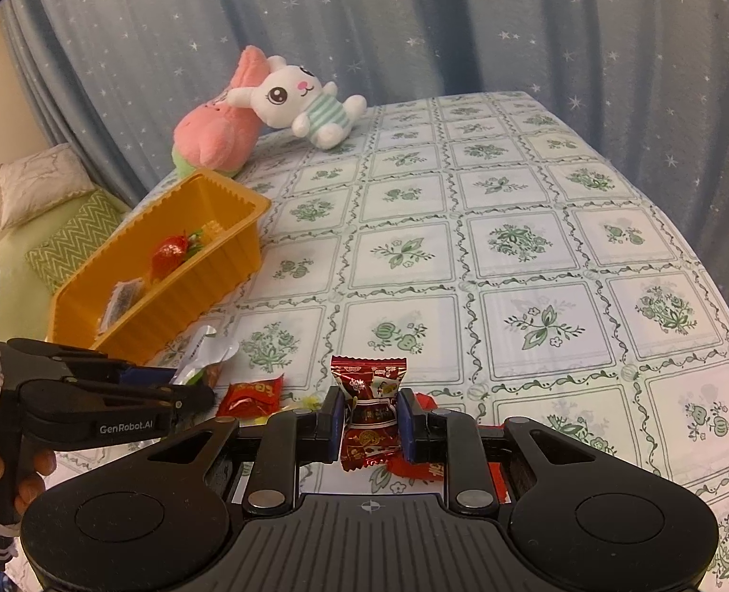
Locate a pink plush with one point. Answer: [213, 129]
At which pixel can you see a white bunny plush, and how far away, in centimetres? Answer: [300, 101], 45.4 centimetres
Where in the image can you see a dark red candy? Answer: [369, 401]
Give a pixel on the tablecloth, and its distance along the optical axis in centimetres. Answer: [513, 239], 27.6 centimetres
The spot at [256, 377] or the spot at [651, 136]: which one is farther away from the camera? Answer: spot at [651, 136]
